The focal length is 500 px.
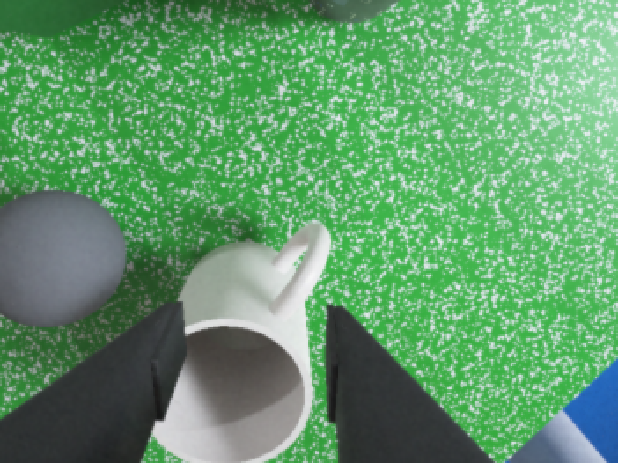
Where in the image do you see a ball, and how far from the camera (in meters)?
[50, 257], 0.216 meters

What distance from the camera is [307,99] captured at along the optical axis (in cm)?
26.2

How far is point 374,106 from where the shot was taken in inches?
10.43

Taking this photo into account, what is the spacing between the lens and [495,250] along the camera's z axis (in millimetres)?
293

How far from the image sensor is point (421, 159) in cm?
27.5

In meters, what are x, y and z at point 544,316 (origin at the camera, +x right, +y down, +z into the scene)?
(0.144, 0.051, 0.308)

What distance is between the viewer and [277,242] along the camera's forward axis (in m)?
0.28

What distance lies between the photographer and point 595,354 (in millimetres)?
317

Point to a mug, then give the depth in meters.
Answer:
(243,368), 0.281 meters

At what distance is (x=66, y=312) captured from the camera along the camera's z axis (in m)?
0.23

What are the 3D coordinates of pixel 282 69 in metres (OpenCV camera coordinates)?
(-0.014, -0.086, 0.257)

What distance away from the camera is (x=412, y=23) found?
0.25m
